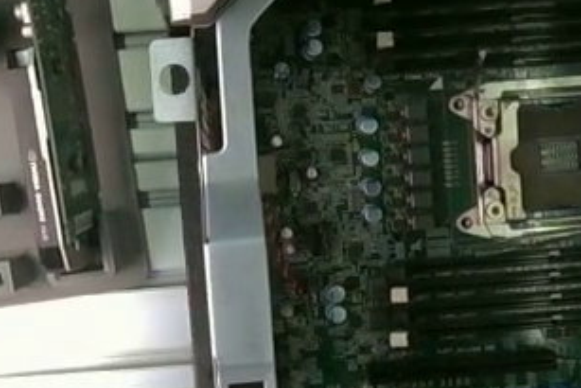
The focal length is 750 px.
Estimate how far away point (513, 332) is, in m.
0.357
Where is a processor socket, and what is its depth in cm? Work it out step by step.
Pixel: (559, 141)
Edges: (553, 79), (564, 231)
Apparent span = √((564 − 553)² + (231 − 79)²) = 152 px
True span ≈ 7.3 cm
Depth = focal length × true span / apparent span = 750 × 7.3 / 152 = 36.0 cm
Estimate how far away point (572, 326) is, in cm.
35.7
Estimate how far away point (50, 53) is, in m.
0.300
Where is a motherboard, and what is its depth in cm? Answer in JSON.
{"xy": [555, 188], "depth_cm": 35.3}
